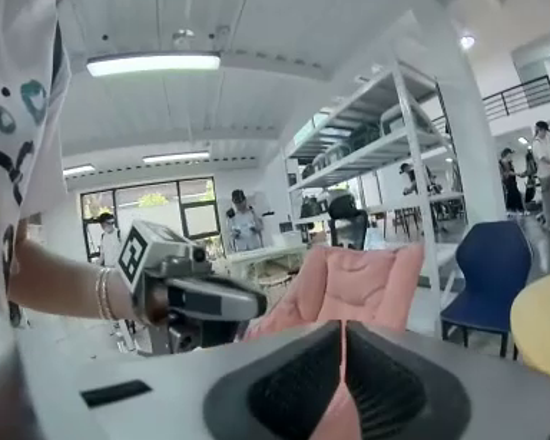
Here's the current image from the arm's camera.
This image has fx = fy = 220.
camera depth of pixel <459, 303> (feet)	2.7
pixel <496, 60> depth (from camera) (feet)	10.2
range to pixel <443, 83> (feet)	3.5
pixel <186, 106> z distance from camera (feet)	10.0
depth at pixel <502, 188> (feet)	3.0
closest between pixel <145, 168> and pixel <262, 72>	pixel <262, 72>
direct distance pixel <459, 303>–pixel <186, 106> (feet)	12.6
